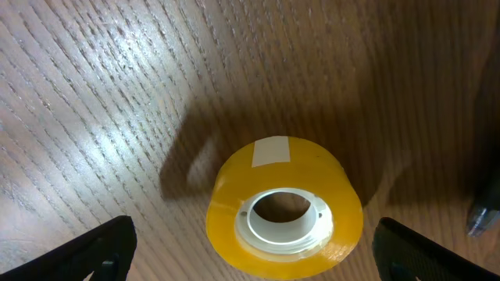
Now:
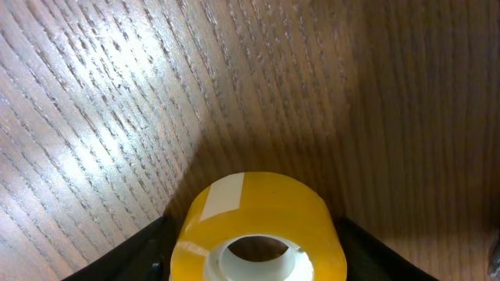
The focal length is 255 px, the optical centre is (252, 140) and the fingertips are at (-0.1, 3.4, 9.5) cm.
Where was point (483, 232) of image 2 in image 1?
[461, 195]
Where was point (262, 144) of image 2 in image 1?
[251, 115]
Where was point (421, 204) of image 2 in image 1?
[400, 169]
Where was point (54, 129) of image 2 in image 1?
[71, 107]
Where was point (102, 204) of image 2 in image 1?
[114, 174]
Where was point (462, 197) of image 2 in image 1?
[437, 161]
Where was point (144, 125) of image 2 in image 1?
[147, 101]
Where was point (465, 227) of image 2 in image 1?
[443, 191]
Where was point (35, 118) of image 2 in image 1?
[54, 98]
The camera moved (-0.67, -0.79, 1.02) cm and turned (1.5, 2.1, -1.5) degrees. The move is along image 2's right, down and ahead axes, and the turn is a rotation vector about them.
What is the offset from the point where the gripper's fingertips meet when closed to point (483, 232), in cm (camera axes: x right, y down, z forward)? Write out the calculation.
Same point in image 1: (461, 195)
Lens distortion: small
Corrected for the turn = (461, 195) rotated by (-1.5, -2.1, 1.5) degrees = (445, 206)
Shift in x = 445 - 483 = -38 px
Pixels from centre = 445 - 252 = 193 px
Depth = (focal length * move right - pixels from centre * move ahead) / shift = (255 * (-0.67) - 193 * 1.02) / (-38) = (-170.85 - 196.86) / (-38) = -367.71 / (-38) = 9.7 cm
Right of the camera ≈ 8.9 cm
Down from the camera ≈ 3.6 cm
Offset = (right, down, depth) - fingertips = (8.9, 3.6, 9.7) - (-0.1, 3.4, 9.5) = (9.0, 0.2, 0.2) cm
Is that point where the fingertips would close? no
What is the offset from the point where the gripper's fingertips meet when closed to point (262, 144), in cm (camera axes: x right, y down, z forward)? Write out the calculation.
Same point in image 1: (251, 115)
Lens distortion: small
Corrected for the turn = (251, 115) rotated by (-1.5, -2.1, 1.5) degrees = (242, 122)
Shift in y = 122 - 144 = -22 px
Pixels from centre = 122 - 140 = -18 px
Depth = (focal length * move down - pixels from centre * move ahead) / shift = (255 * (-0.79) - (-18) * 1.02) / (-22) = (-201.45 - (-18.36)) / (-22) = -183.09 / (-22) = 8.3 cm
Right of the camera = (x - centre x) * depth / focal length = (262 - 252) * 8.3 / 255 = 0.3 cm
Down from the camera = (y - centre y) * depth / focal length = (144 - 140) * 8.3 / 255 = 0.1 cm
Offset = (right, down, depth) - fingertips = (0.3, 0.1, 8.3) - (-0.1, 3.4, 9.5) = (0.4, -3.3, -1.2) cm
Is that point where the fingertips would close? no
